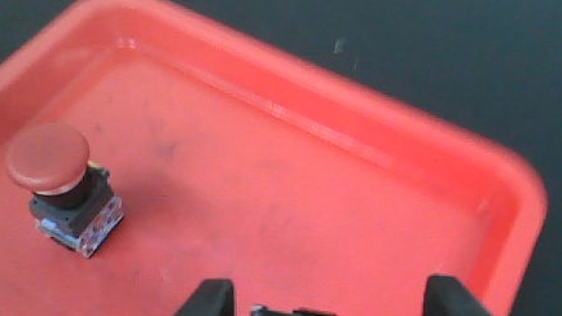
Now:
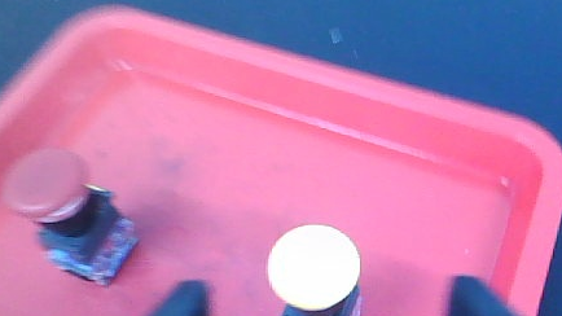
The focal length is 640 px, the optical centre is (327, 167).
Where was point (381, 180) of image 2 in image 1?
[366, 190]
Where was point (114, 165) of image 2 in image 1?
[108, 140]
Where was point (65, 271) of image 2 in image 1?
[50, 238]
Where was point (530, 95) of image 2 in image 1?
[515, 127]
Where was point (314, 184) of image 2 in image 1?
[301, 185]
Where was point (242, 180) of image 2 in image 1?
[233, 173]
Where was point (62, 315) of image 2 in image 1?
[43, 281]
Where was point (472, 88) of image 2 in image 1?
[461, 114]
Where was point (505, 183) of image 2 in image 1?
[483, 208]
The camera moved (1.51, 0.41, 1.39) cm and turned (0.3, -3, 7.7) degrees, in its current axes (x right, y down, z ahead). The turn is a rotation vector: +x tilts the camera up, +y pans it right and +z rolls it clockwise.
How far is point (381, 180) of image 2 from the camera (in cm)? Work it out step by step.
Match in image 1: (366, 190)
Lens distortion: small
Corrected for the turn = (366, 190) rotated by (-0.3, 3, -7.7) degrees = (403, 186)
Shift in x = 403 - 381 = 22 px
Pixels from centre = 403 - 327 = 76 px
Depth = (focal length * move right - pixels from centre * move ahead) / shift = (640 * 1.51 - 76 * 1.39) / 22 = (966.4 - 105.64) / 22 = 860.76 / 22 = 39.1 cm
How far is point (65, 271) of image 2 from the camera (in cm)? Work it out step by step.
Match in image 1: (50, 238)
Lens distortion: small
Corrected for the turn = (50, 238) rotated by (-0.3, 3, -7.7) degrees = (101, 273)
Shift in x = 101 - 65 = 36 px
Pixels from centre = 101 - 327 = -226 px
Depth = (focal length * move right - pixels from centre * move ahead) / shift = (640 * 1.51 - (-226) * 1.39) / 36 = (966.4 - (-314.14)) / 36 = 1280.54 / 36 = 35.6 cm
